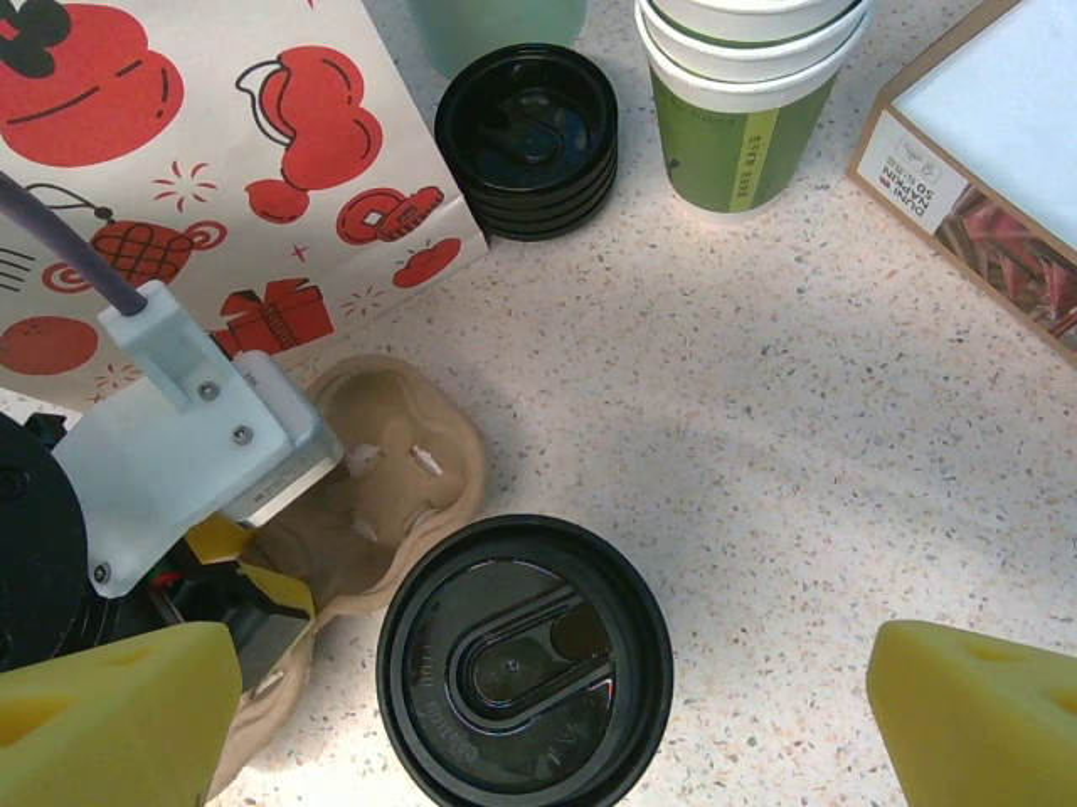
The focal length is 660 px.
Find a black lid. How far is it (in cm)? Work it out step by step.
Position in the image: (525, 656)
Edges: (377, 661), (672, 661)
Apparent size = 672 − 377 = 295 px
Physical size ≈ 8.6 cm
Distance = focal length × physical size ÷ apparent size = 660 × 8.6 ÷ 295 = 19.2 cm
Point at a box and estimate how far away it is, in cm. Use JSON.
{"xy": [963, 150], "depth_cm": 29.5}
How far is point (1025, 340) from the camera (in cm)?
29.9
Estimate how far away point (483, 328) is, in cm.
35.1
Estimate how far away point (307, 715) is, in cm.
30.8
